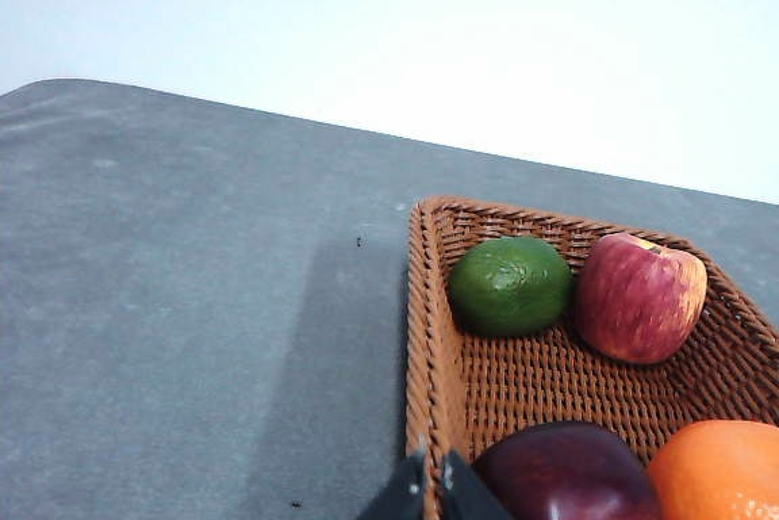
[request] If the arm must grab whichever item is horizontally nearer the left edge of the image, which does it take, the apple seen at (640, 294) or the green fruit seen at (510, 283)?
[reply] the green fruit
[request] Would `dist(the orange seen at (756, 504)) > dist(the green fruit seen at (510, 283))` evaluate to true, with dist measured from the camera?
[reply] no
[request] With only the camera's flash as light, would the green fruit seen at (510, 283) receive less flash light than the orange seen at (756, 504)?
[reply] yes
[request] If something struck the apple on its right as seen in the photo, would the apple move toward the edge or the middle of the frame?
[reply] the middle
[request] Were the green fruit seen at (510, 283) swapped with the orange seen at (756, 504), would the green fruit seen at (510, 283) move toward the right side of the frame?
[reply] yes
